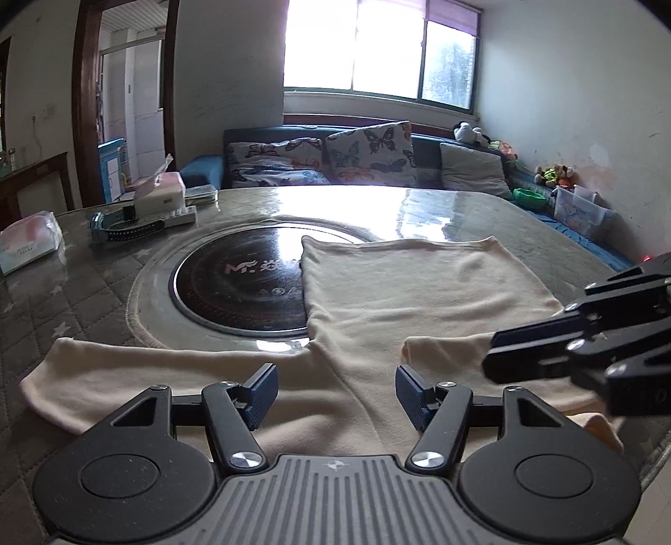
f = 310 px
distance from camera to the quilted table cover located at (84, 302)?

Roughly 9.7 in.

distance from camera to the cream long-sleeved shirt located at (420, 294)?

Roughly 11.7 in.

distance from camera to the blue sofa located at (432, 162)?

Roughly 83.0 in.

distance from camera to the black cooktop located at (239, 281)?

Roughly 12.1 in.

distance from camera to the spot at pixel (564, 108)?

Roughly 63.7 in.

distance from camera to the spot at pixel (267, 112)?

Roughly 71.7 in.

